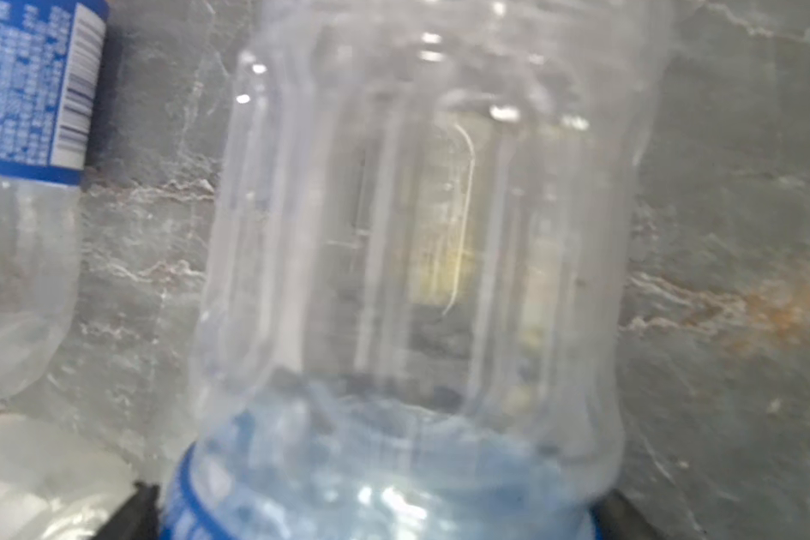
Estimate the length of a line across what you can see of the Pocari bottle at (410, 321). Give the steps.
Actual size ≈ 9.2 cm
Edges: (205, 293), (613, 349)
Size in pixels = √((613 - 205)² + (349 - 293)²) = 412 px
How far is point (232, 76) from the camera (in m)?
0.14
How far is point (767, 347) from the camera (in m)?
0.10
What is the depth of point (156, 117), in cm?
14.8
